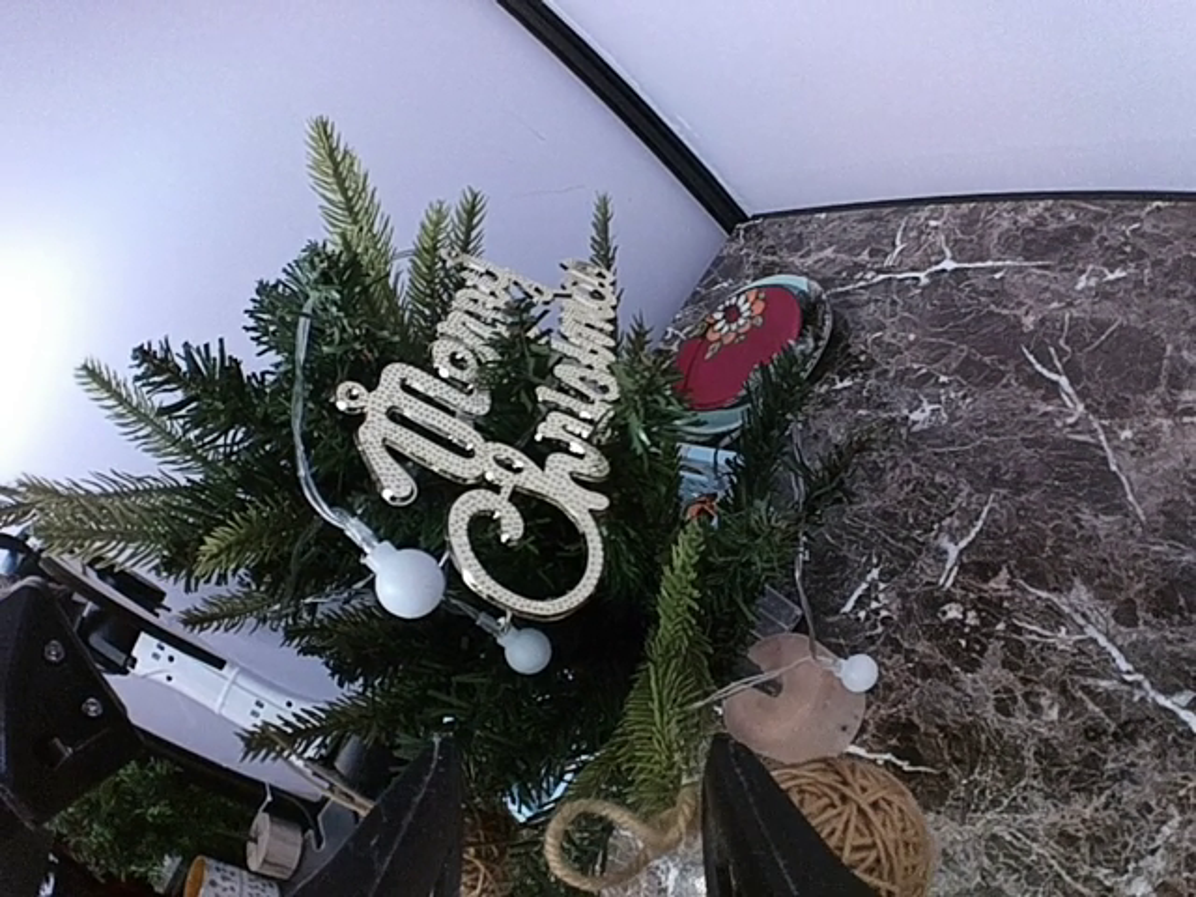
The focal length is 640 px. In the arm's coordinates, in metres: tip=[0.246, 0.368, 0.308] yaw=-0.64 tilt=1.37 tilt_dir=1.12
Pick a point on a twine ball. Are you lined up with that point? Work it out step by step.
Twine ball: at (866, 813)
Where the gripper would land if lowered vertically: (975, 870)
Error right in the image ≈ 0.018 m (measured parallel to the ground, though from here the point appears left of the landing spot)
Error up in the image ≈ 0.001 m
Image right, in the arm's axes = (cos(yaw), sin(yaw)) = (cos(-0.64), sin(-0.64)) = (0.802, -0.597)
Image up, in the arm's axes = (-sin(yaw), cos(yaw)) = (0.597, 0.802)
Move = error right × image right + error up × image up = 0.018 × (0.802, -0.597) + 0.001 × (0.597, 0.802) = (0.015, -0.010) m
New position = tip + move = (0.246, 0.368) + (0.015, -0.010) = (0.261, 0.358) m
Length of the move = √(0.015² + (-0.010)²) = 0.018 m
Lined up (within 0.02 m)? 0.018 < 0.02, so yes
